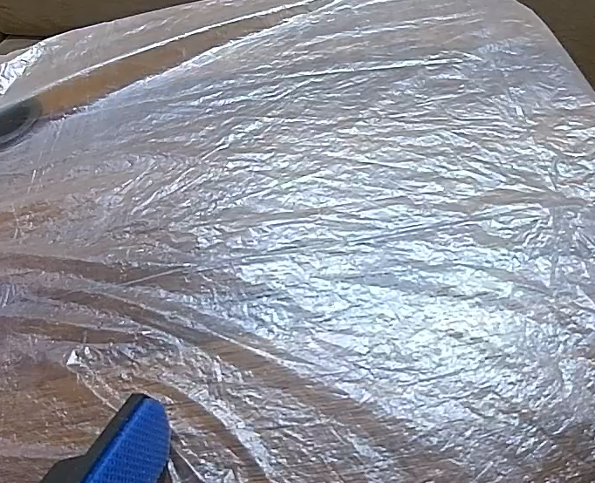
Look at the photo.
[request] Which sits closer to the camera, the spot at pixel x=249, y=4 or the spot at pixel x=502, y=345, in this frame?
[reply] the spot at pixel x=502, y=345
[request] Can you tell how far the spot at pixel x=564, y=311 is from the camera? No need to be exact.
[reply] ~12 cm
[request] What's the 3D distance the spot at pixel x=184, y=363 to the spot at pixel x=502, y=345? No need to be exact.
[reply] ~8 cm
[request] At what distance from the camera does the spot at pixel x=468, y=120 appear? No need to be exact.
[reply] ~17 cm
